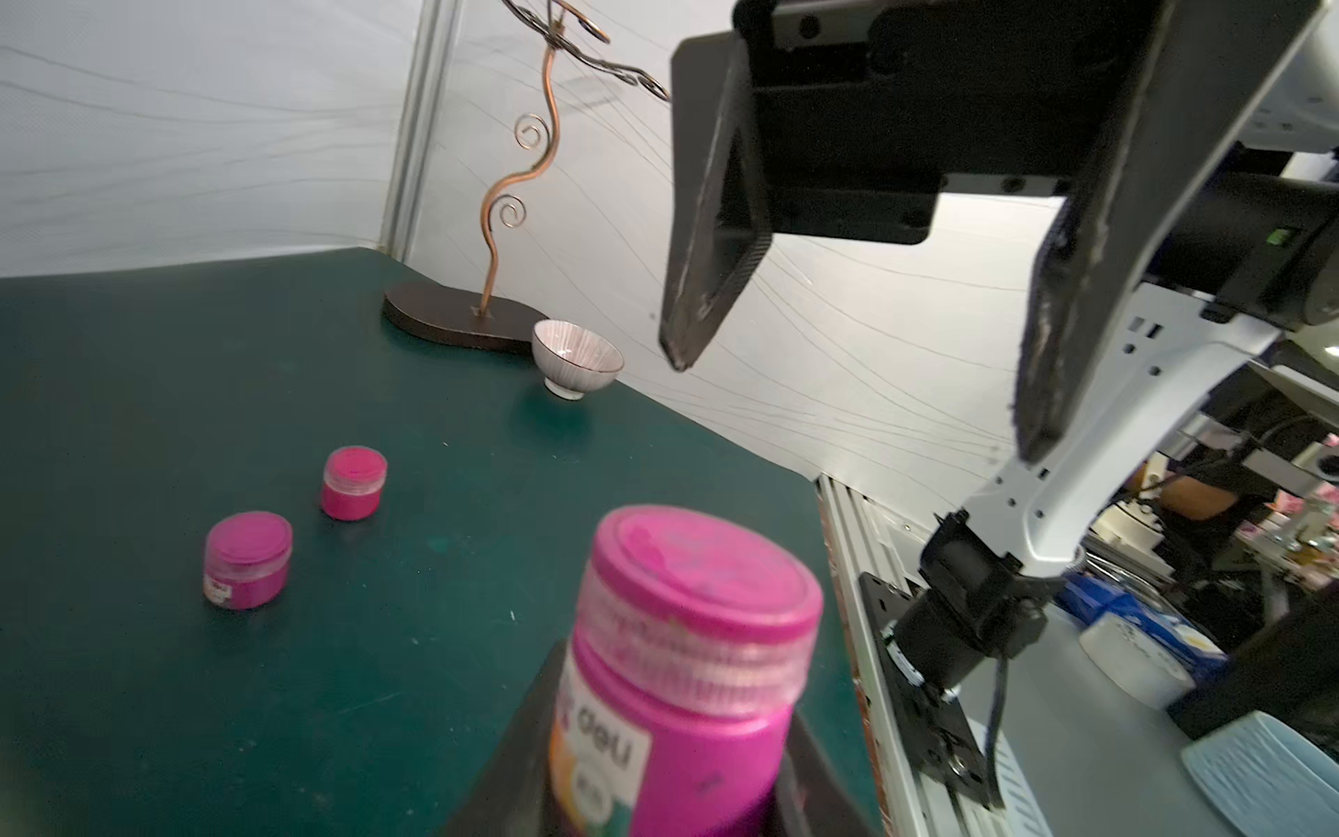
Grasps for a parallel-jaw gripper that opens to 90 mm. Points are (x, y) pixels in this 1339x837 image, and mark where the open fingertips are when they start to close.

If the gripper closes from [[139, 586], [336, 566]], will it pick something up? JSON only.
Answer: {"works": true}

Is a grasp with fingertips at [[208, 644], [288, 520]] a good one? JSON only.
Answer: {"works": true}

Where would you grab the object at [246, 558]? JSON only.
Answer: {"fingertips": [[172, 584], [312, 568]]}

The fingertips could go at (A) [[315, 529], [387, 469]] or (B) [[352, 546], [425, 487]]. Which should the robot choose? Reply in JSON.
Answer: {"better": "A", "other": "slips"}

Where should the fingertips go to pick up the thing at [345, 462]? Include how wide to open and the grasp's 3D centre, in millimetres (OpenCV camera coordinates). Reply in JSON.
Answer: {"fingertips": [[301, 491], [398, 499]], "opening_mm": 54, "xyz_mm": [-205, 56, 310]}

